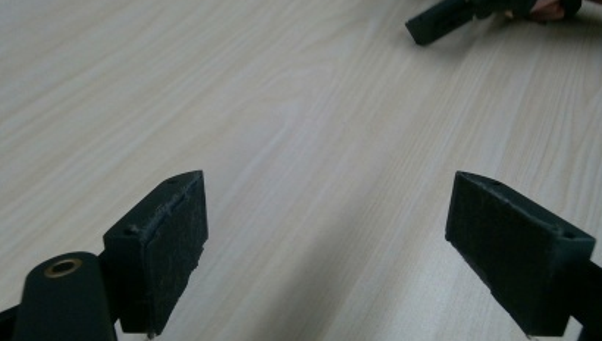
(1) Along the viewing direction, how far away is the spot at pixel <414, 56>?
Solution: 24.2 centimetres
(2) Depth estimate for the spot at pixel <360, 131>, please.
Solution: 20.2 centimetres
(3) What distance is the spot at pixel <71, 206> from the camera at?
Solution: 16.6 centimetres
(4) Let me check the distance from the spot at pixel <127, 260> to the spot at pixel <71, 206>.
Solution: 13.3 centimetres
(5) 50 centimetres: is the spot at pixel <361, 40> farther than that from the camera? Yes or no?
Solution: No
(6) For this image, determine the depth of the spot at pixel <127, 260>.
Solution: 6.4 centimetres
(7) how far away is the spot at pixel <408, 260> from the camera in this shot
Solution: 16.2 centimetres
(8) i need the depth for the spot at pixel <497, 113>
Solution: 21.6 centimetres
